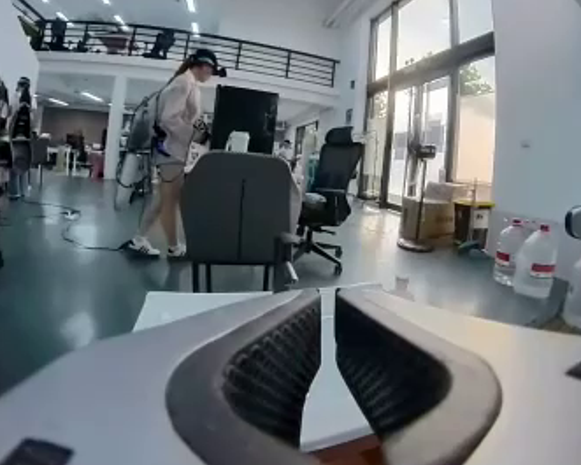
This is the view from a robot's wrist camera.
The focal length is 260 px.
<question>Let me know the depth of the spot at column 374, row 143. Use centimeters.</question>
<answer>Its depth is about 496.1cm.</answer>
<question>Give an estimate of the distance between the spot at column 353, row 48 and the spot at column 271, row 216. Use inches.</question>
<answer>Roughly 238.9in.</answer>
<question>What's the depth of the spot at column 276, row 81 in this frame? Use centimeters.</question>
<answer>Close to 549.7cm.</answer>
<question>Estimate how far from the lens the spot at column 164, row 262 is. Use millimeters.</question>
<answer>It's roughly 1931mm from the lens.</answer>
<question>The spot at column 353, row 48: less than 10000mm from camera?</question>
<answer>Yes</answer>
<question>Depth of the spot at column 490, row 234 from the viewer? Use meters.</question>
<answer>Roughly 2.449m.</answer>
